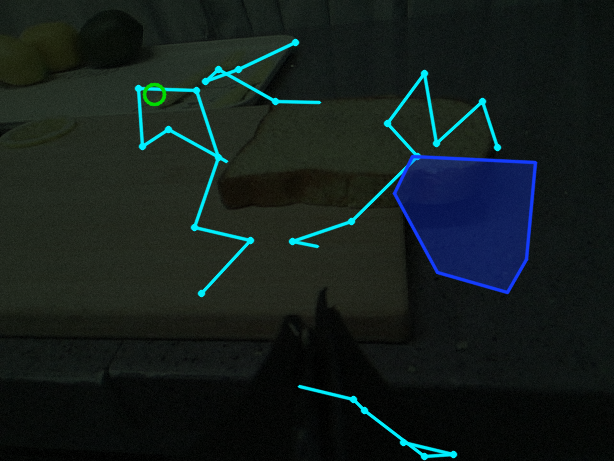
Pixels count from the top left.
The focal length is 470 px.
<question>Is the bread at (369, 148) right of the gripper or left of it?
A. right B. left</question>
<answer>A</answer>
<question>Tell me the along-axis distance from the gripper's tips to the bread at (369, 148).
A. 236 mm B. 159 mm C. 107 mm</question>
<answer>B</answer>
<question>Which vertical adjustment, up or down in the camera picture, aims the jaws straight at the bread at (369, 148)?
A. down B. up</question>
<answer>B</answer>
